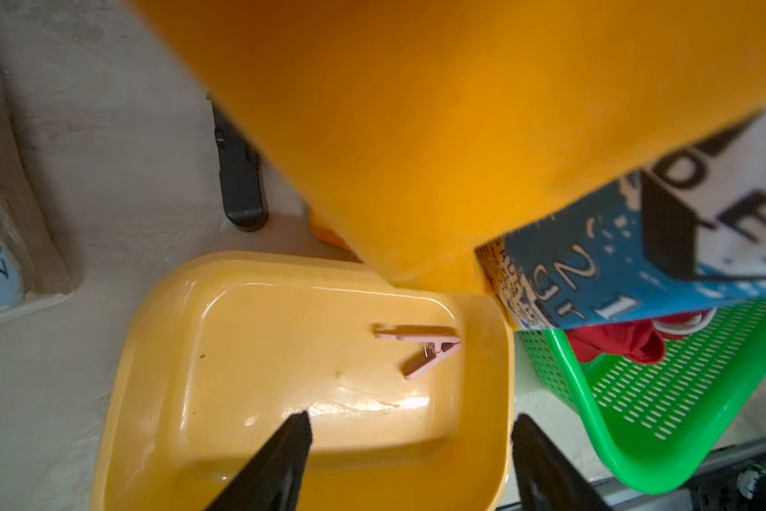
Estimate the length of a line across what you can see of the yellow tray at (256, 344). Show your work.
Actual span ~ 22.9 cm
Opposite edges: (115, 381), (514, 381)
Apparent span = 514 - 115 = 399 px
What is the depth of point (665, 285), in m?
0.072
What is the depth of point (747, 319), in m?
0.273
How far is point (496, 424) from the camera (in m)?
0.215
